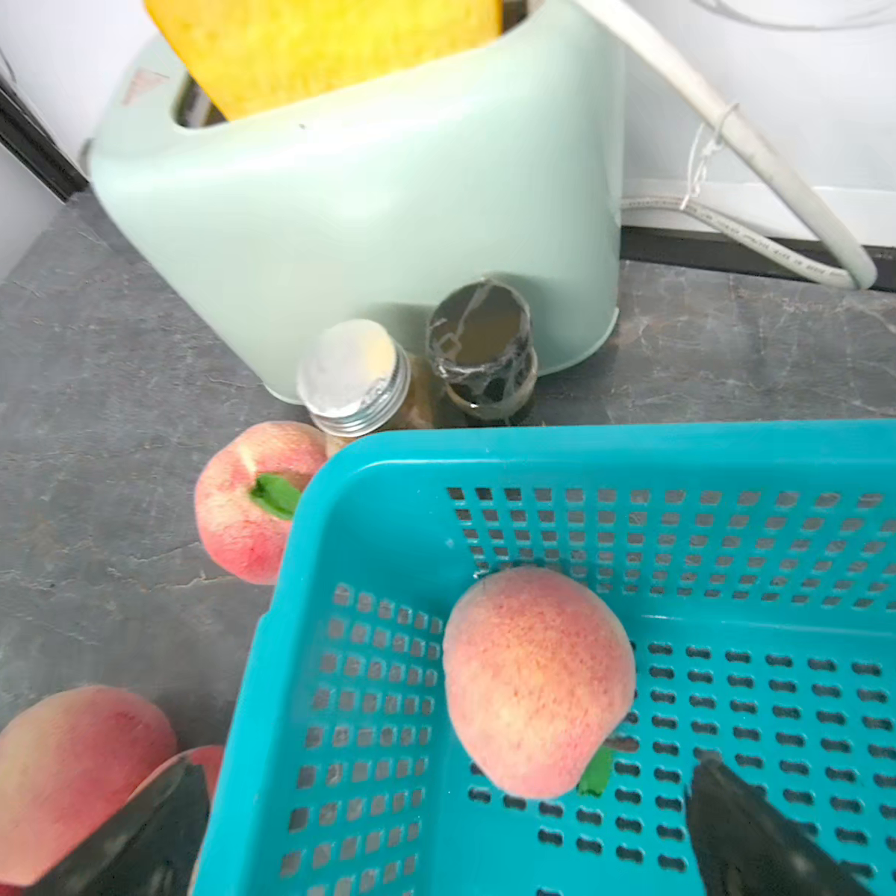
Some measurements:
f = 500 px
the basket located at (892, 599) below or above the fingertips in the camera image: Above
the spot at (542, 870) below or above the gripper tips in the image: Below
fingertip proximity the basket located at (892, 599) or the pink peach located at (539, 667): The pink peach
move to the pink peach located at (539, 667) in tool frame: Right by 3.0 cm, down by 4.8 cm, forward by 5.6 cm
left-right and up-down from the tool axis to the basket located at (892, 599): Right by 16.5 cm, down by 4.3 cm
